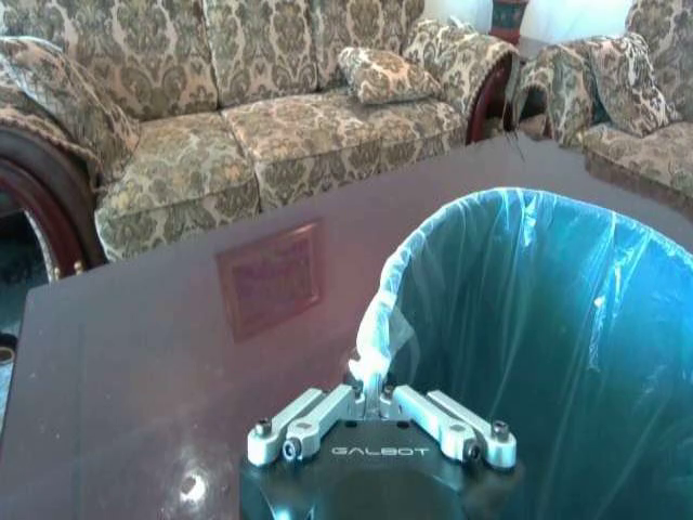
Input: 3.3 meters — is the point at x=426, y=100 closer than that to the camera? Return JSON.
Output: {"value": true}
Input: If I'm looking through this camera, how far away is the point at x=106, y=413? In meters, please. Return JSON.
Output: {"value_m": 0.57}
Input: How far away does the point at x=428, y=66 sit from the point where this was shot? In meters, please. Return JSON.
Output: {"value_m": 1.96}
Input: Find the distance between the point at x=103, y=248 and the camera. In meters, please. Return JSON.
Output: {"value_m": 1.18}
